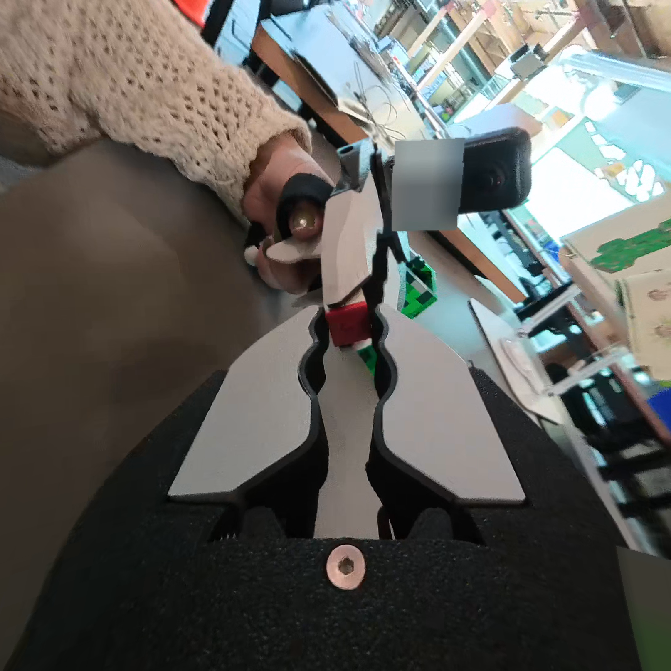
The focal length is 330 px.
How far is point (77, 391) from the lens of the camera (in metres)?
0.14

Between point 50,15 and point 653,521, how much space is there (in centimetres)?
276.3

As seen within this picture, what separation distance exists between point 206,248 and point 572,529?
240mm

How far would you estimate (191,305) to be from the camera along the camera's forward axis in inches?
7.86

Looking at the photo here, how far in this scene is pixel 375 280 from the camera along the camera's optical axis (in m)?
0.17

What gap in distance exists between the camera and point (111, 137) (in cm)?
23.0

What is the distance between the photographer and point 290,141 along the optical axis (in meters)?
0.24

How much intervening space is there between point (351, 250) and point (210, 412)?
8.3 cm

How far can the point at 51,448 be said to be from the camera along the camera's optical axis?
0.13m

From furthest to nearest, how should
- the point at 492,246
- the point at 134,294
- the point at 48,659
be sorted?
the point at 492,246 > the point at 134,294 > the point at 48,659

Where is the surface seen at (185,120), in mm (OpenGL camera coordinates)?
(-98, 142, -225)

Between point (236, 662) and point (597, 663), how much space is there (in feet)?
0.14

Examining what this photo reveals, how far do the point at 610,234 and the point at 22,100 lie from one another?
0.73m

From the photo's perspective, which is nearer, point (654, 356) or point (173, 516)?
point (173, 516)

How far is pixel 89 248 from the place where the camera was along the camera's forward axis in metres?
0.18

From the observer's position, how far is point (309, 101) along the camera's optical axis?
1.706ft

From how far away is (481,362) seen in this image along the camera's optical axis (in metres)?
0.47

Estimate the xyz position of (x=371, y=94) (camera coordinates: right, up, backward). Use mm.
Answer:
(96, 640, -882)

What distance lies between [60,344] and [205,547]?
137 millimetres

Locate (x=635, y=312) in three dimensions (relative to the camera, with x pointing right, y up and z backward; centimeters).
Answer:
(36.2, 2.9, -38.7)

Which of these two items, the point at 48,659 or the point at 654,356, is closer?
the point at 48,659

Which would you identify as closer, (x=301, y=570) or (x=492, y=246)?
(x=301, y=570)

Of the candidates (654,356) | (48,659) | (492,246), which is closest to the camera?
(48,659)
